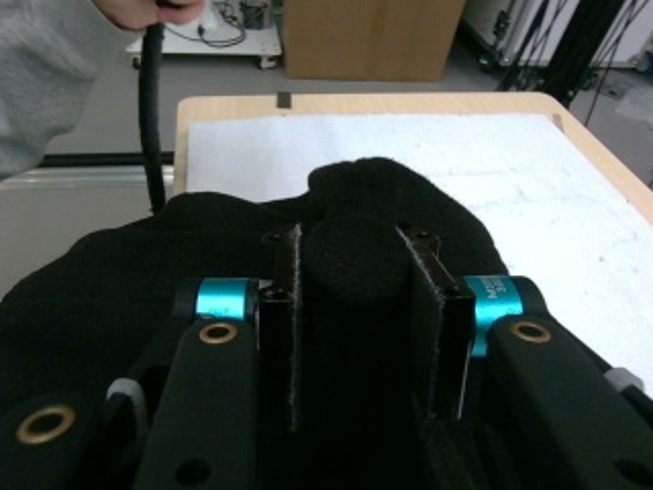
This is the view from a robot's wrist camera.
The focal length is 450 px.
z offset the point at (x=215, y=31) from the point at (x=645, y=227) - 1.5 m
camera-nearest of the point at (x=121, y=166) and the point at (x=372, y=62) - The point at (x=121, y=166)
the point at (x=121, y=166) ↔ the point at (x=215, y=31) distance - 1.0 m
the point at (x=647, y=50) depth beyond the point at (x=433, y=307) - 2.2 m
